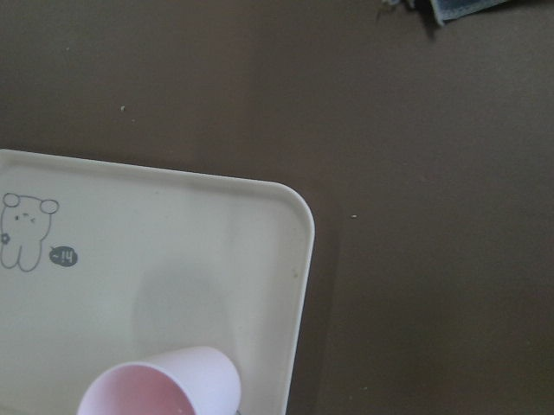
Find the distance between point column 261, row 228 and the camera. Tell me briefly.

Depth: 28.4 centimetres.

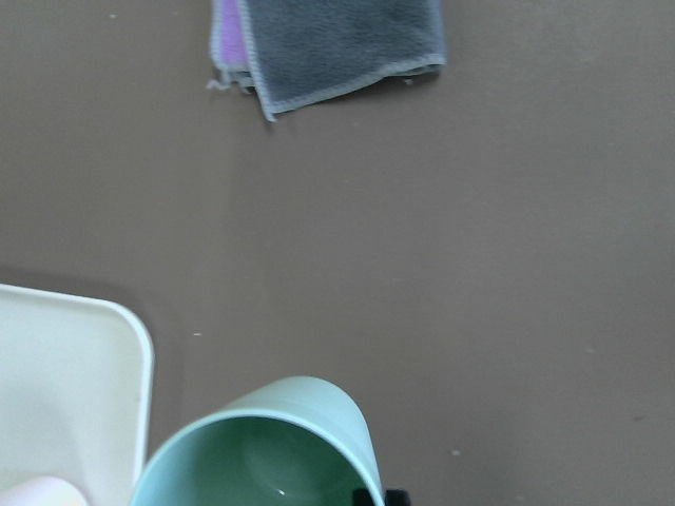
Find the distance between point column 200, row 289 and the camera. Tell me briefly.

Depth: 29.6 centimetres.

